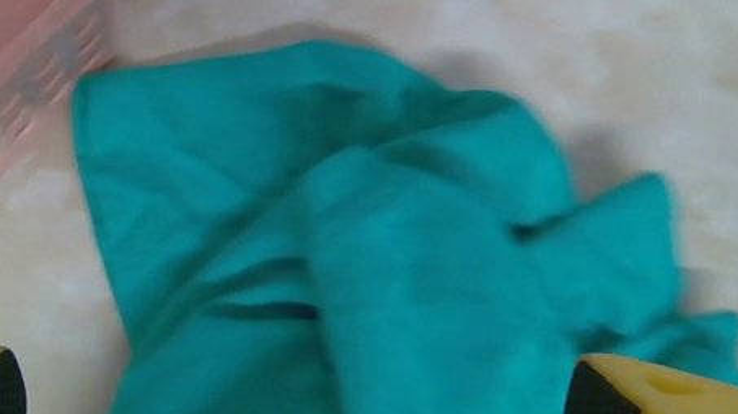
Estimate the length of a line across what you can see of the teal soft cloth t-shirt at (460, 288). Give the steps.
Actual size ≈ 20.1 cm
Edge pixels: (113, 288), (680, 288)
Apparent size = 680 - 113 = 567 px
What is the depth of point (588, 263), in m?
0.22
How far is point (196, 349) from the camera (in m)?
0.18
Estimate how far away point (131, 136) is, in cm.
21.6
